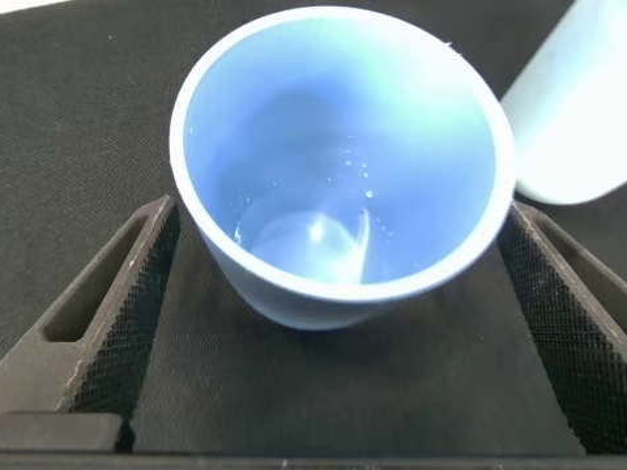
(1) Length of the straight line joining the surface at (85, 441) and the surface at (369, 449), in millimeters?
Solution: 126mm
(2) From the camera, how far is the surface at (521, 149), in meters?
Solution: 0.187m
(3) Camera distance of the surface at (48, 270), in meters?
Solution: 0.175m
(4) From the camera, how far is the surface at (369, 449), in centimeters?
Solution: 16.2cm
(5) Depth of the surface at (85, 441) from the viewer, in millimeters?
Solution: 61mm
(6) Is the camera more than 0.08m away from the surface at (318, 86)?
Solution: yes
